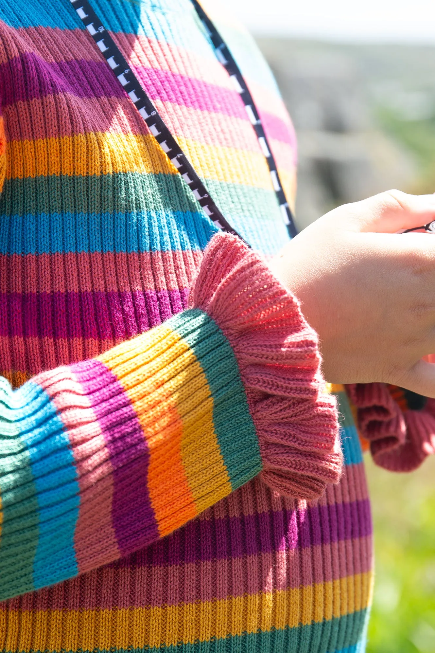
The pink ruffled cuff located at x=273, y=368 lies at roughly 470 millimeters from the camera.
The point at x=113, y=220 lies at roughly 513 millimeters from the camera.
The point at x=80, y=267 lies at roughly 507 millimeters from the camera.
